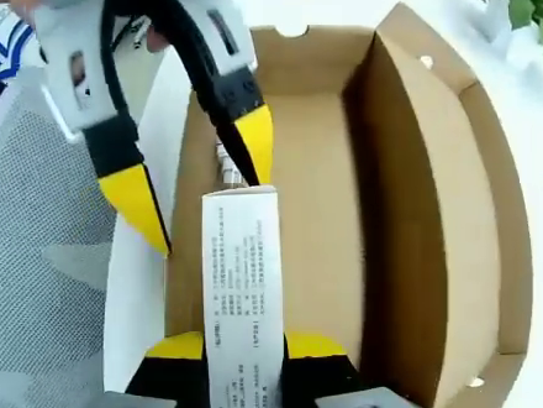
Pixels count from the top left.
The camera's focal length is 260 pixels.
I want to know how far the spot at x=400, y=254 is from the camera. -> 171 mm
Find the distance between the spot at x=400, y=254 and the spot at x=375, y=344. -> 78 mm
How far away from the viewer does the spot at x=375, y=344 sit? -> 178 mm
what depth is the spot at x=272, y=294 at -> 88 mm
